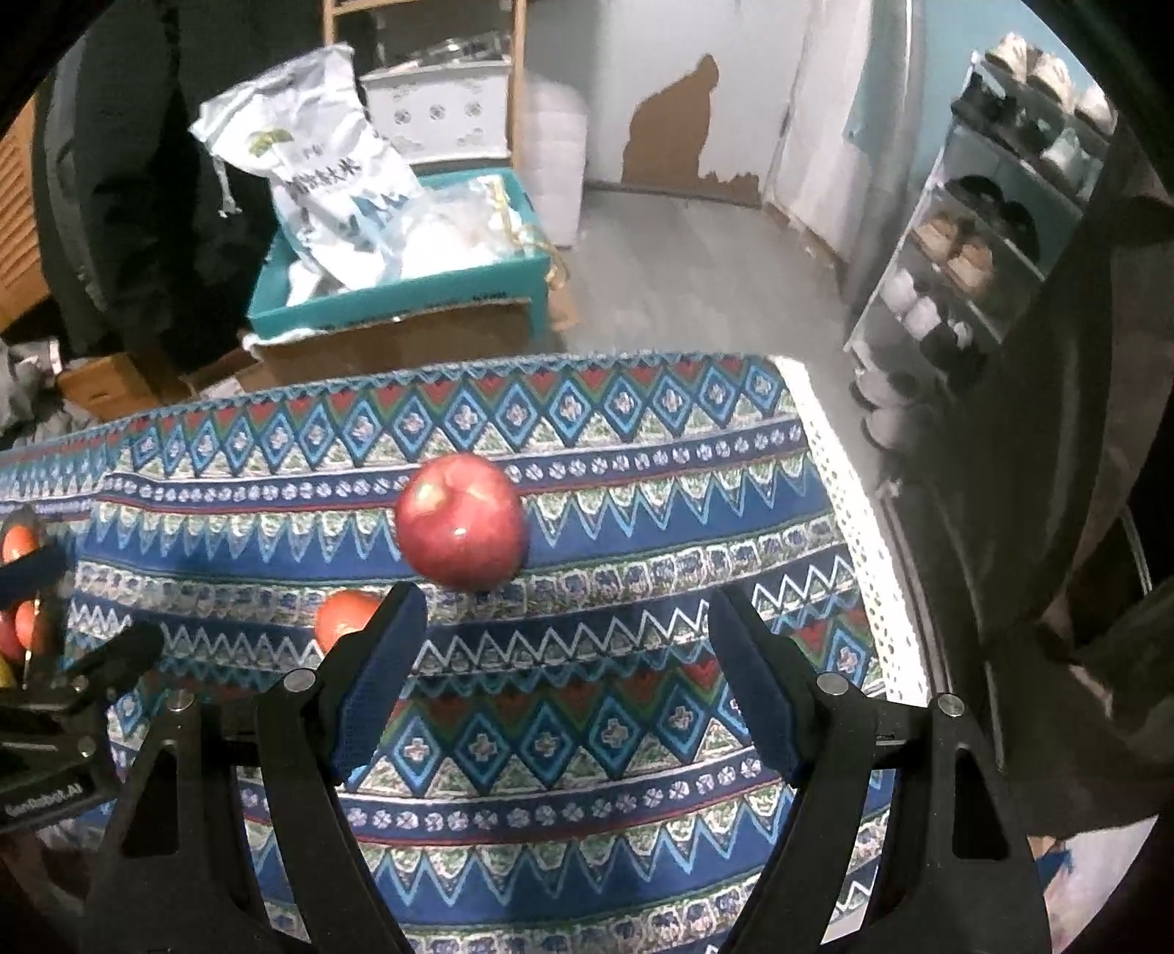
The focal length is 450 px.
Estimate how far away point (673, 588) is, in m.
0.257
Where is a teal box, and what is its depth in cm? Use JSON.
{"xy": [519, 276], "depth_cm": 45.9}
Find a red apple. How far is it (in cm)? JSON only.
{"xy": [458, 514], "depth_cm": 21.1}
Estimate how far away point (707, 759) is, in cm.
20.2
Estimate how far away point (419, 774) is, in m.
0.193
